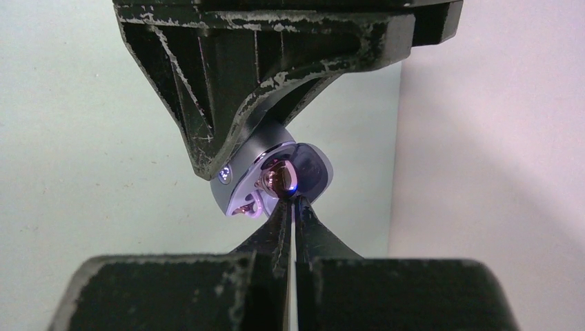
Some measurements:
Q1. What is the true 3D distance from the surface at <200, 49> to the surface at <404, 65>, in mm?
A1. Approx. 593mm.

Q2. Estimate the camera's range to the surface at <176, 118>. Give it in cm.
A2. Approx. 13.3cm.

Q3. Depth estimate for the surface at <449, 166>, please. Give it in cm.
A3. Approx. 56.9cm.

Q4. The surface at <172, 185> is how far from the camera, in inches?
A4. Approx. 14.8in.

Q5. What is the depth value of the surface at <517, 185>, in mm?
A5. Approx. 486mm.

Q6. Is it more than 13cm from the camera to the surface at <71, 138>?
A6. Yes.

